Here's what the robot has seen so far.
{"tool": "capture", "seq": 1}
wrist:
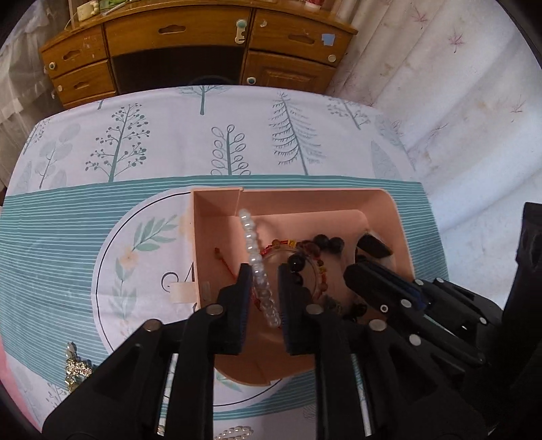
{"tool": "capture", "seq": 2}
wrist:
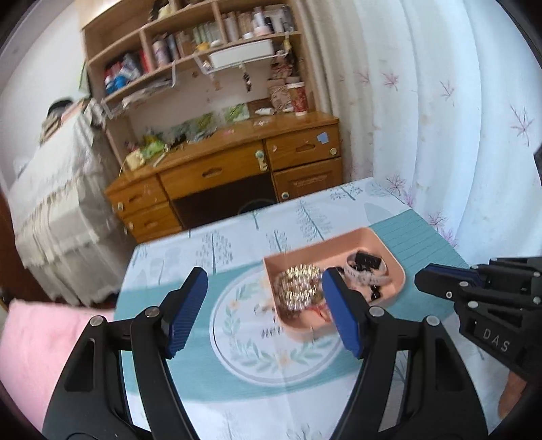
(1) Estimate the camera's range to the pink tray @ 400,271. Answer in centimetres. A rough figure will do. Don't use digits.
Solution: twenty-one centimetres
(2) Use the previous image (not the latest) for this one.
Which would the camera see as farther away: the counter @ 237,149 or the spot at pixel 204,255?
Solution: the counter @ 237,149
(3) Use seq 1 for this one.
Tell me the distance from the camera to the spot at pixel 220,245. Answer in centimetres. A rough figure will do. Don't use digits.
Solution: seventeen centimetres
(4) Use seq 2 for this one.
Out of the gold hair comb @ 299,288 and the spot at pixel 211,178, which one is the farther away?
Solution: the spot at pixel 211,178
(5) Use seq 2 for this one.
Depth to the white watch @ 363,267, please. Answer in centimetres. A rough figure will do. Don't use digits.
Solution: twenty-seven centimetres
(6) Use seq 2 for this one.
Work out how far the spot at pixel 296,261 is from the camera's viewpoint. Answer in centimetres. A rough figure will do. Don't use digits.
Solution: thirty-one centimetres
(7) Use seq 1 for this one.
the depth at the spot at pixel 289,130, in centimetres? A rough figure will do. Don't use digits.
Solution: twenty-four centimetres
